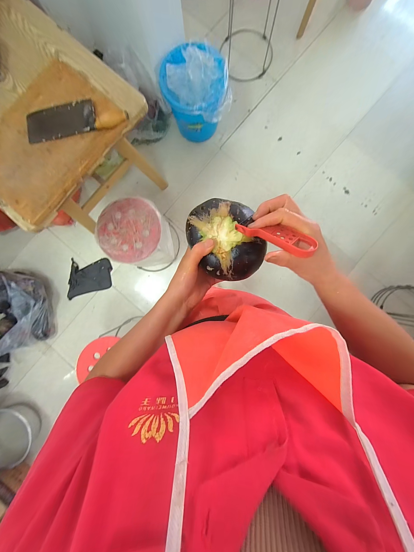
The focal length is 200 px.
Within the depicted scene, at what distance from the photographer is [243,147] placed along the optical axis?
1347mm

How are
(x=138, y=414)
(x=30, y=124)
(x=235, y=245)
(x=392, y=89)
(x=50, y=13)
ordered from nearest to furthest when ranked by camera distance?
(x=138, y=414) → (x=235, y=245) → (x=30, y=124) → (x=50, y=13) → (x=392, y=89)

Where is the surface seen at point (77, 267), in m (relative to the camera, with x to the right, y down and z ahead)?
(-0.885, -0.061, 1.372)

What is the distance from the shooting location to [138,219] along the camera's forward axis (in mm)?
949

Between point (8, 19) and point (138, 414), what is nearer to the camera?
point (138, 414)

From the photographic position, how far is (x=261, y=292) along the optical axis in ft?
4.33

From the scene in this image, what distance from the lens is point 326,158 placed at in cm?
131.3

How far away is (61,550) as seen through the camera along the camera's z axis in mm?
125

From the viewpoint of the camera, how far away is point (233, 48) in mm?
1357

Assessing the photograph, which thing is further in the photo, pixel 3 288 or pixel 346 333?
pixel 3 288

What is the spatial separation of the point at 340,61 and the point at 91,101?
173.9 cm

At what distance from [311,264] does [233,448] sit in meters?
0.22

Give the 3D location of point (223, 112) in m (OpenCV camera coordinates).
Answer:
(0.091, -0.932, 1.142)

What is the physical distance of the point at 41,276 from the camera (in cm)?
128.3

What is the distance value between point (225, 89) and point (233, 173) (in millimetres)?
426

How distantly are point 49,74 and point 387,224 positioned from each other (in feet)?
6.06

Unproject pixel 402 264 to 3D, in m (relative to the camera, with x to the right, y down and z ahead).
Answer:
(1.294, -0.079, 1.332)

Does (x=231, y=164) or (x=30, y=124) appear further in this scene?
(x=231, y=164)

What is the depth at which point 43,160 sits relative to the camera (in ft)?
2.12

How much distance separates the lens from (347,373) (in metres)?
0.17

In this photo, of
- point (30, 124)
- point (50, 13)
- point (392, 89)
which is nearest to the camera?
point (30, 124)

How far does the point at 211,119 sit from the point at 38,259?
4.960ft

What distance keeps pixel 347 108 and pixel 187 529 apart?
6.496ft
